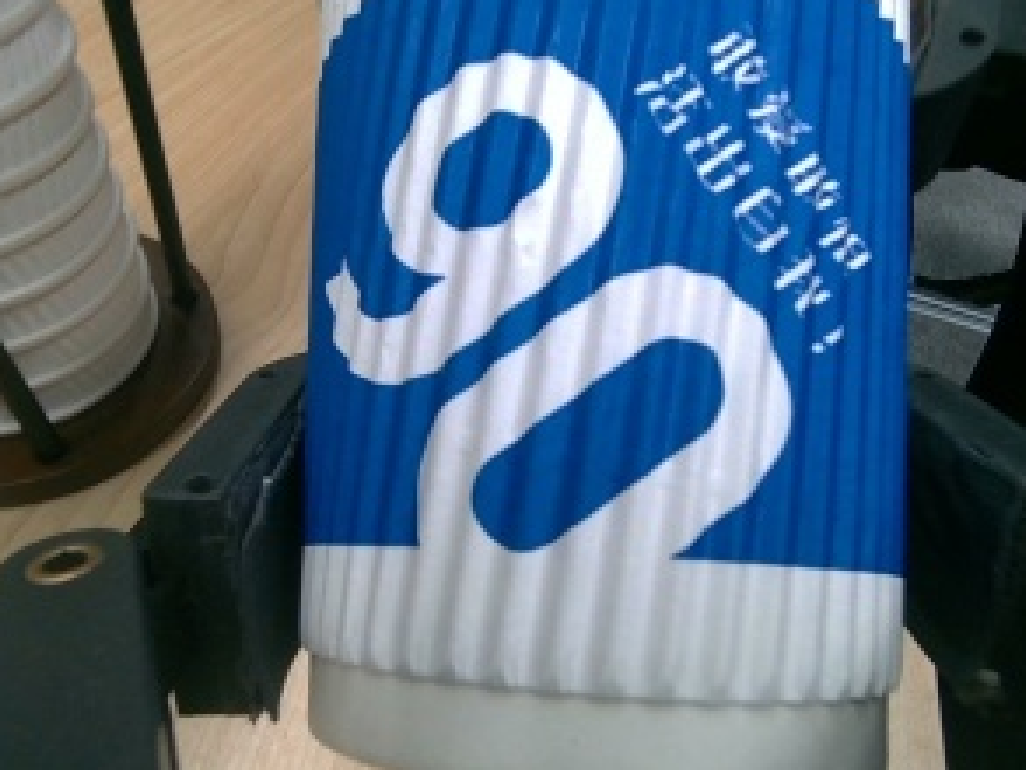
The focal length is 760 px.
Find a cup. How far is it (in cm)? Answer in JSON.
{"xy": [604, 372], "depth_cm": 5.9}
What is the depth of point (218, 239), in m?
0.285
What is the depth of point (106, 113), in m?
0.327
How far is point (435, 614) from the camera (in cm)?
6.0
